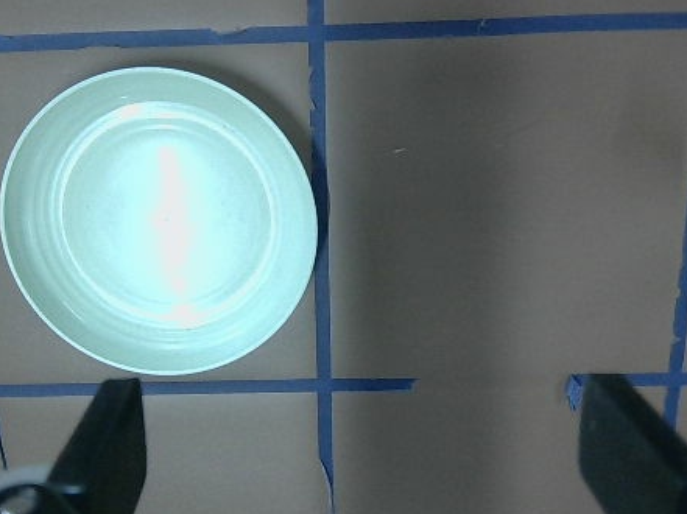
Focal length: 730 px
Please report the distance between the lens and the surface at (415,262). Answer in centimetres. Leave out the unit.
48.4
What's the spatial distance between the surface at (469,505) and the surface at (134,103) in centimetres? Leave out the unit.
36.8
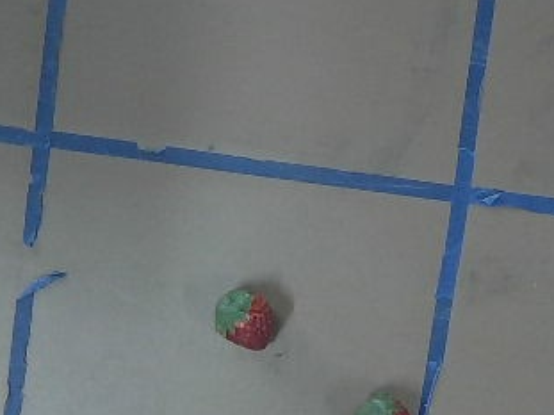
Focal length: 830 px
Please report the distance between the lens and the surface at (421,81). Answer in centimetres. Leave out the unit.
47.1
What's the spatial distance between the surface at (421,81) and the surface at (512,162) in centimetres? Leave out the unit.
7.1
